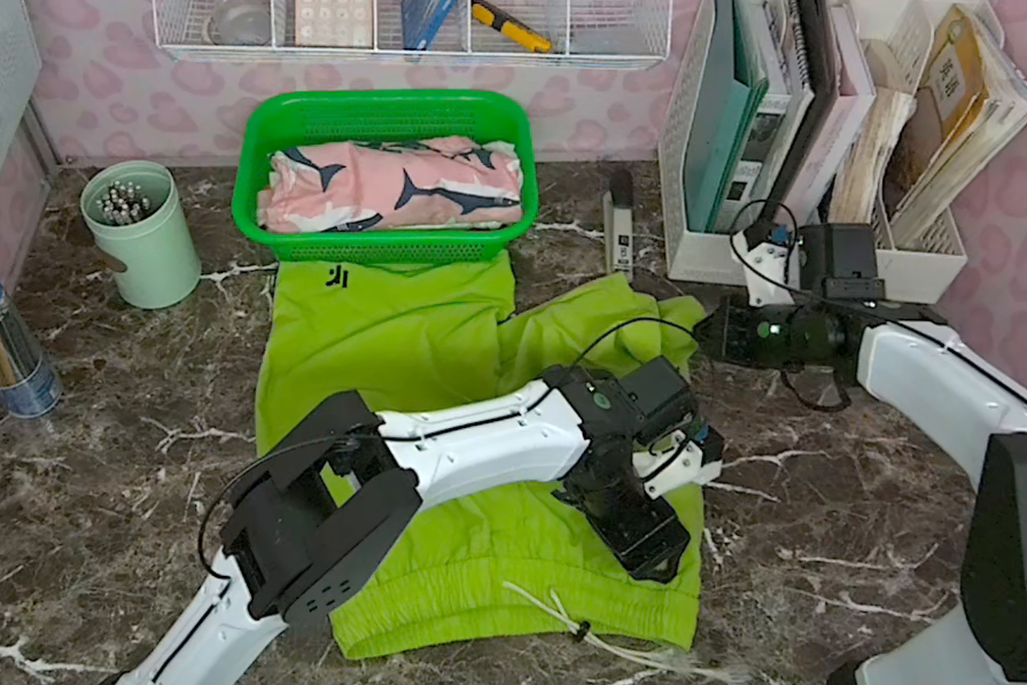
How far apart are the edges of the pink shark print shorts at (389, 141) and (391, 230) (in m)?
0.105
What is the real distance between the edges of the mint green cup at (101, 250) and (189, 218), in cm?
11.1
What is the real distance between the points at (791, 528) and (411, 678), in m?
0.418
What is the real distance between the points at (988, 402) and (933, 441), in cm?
5.8
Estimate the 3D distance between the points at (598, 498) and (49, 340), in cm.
68.1
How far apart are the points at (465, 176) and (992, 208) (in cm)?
63.5
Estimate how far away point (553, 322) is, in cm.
98.4
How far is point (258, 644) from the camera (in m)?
0.591
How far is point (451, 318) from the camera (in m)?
1.040
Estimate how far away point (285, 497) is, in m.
0.559
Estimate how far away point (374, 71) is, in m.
1.167
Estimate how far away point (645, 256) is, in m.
1.121
